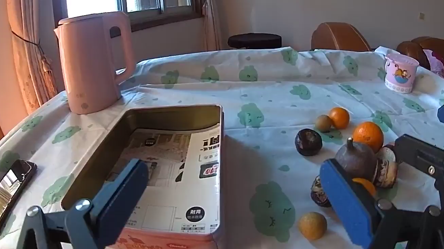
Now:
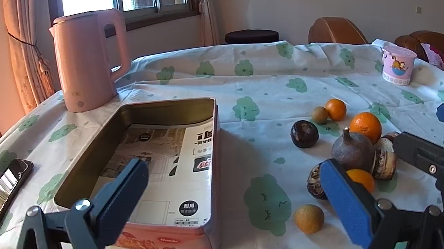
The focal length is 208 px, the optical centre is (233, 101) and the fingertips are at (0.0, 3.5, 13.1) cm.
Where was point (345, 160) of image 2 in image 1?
[348, 168]
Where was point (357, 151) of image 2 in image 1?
[359, 160]
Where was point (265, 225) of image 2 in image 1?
[270, 232]
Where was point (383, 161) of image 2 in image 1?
[384, 171]
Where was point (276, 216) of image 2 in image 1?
[280, 223]
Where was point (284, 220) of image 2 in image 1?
[288, 227]
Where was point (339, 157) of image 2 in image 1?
[342, 166]
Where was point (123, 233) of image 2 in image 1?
[131, 238]
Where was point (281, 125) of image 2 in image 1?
[285, 132]
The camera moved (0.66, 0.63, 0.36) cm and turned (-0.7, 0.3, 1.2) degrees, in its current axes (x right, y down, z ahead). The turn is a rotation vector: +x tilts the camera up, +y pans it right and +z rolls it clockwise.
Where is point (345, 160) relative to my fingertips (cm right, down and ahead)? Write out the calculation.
Match in image 1: (348, 168)
Lens distortion: too large to triangulate
Depth ≈ 18.3 cm
Right of the camera ≈ 11.4 cm
Down from the camera ≈ 6.0 cm
From the fingertips = (right, down, depth) − fingertips = (11.4, 6.0, 18.3) − (0.0, 3.5, 13.1) = (11.4, 2.5, 5.2) cm
Would the fingertips close on that exact spot? no
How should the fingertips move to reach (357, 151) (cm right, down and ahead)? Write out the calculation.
Match in image 1: (359, 160)
Lens distortion: too large to triangulate
Depth ≈ 17.8 cm
Right of the camera ≈ 12.5 cm
Down from the camera ≈ 5.0 cm
From the fingertips = (right, down, depth) − fingertips = (12.5, 5.0, 17.8) − (0.0, 3.5, 13.1) = (12.5, 1.5, 4.7) cm
Would the fingertips close on that exact spot? no
